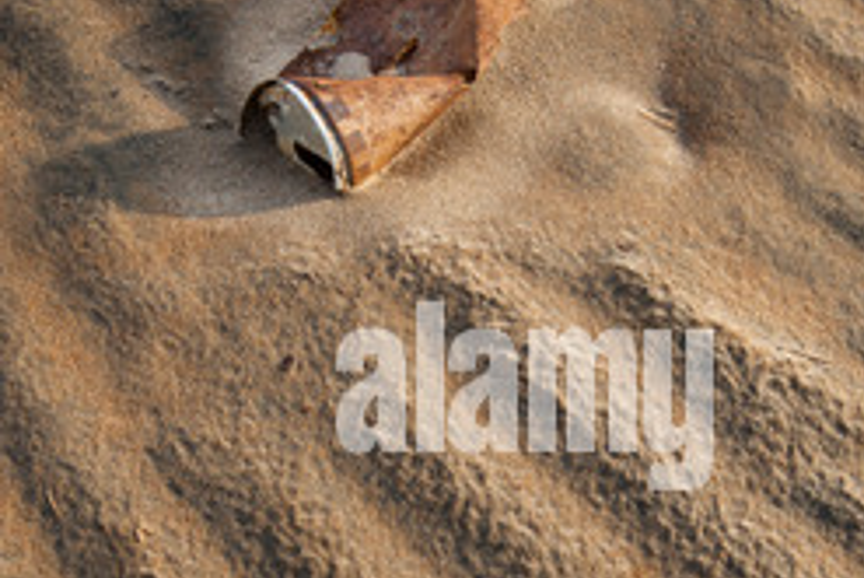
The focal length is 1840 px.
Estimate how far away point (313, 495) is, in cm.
62.5
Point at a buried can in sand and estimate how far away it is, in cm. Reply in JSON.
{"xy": [400, 47], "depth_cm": 72.3}
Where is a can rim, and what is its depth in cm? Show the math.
Pixel: (313, 117)
Endpoints: (260, 85), (351, 183)
Size in the image = √((351 − 260)² + (183 − 85)²) = 134 px
True size ≈ 4.9 cm
Distance from the camera = focal length × true size ÷ size in the image = 1840 × 4.9 ÷ 134 = 67.3 cm
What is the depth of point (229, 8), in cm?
75.3
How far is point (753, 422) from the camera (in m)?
0.651
